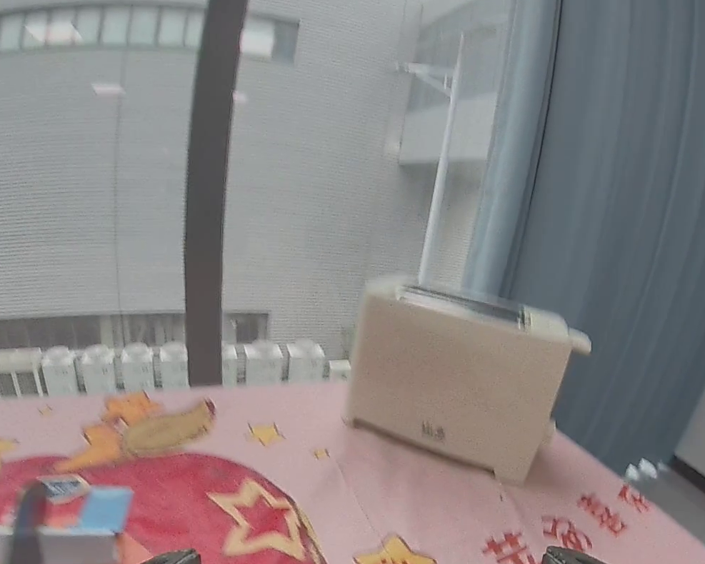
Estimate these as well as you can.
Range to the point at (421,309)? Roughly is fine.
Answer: 36 cm
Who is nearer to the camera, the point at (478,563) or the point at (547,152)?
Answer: The point at (478,563)
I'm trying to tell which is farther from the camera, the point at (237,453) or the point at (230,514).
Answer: The point at (237,453)
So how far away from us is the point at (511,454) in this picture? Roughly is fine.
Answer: 32 cm
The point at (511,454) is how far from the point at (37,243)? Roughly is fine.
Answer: 94 cm
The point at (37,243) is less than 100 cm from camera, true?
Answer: Yes
